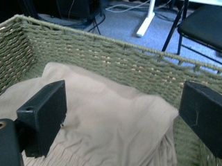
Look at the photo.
1. How far does the surface at (170, 152) lie from the point of view of this shot, in cm?
23.2 cm
2. The garment at (107, 117) — depth, in cm?
24.8 cm
3. depth from camera for the surface at (6, 105)
[cm]
24.3 cm
4. How far is the surface at (144, 158) from me, looking through this camera, in cm?
18.5 cm
